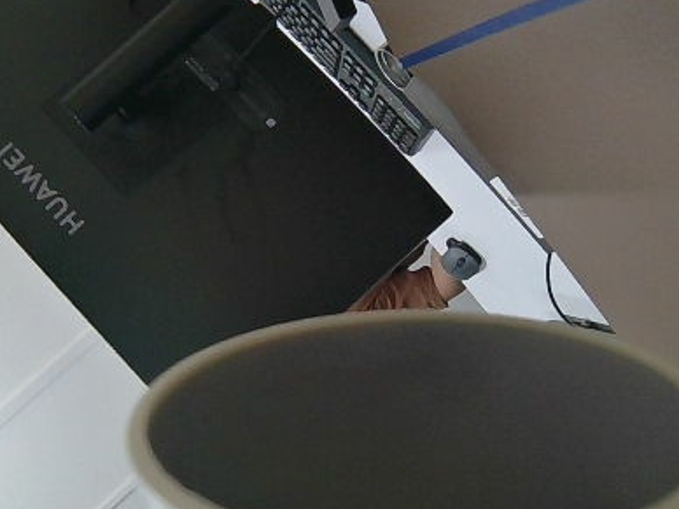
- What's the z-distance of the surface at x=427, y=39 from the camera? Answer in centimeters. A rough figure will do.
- 62 centimeters
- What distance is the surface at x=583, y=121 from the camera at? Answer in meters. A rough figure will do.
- 0.54 meters
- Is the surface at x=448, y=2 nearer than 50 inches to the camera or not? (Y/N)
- Y
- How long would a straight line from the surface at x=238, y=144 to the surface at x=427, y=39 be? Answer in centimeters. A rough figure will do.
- 22 centimeters
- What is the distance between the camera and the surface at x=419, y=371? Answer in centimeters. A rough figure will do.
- 15 centimeters
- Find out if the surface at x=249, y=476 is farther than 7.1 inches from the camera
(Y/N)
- N
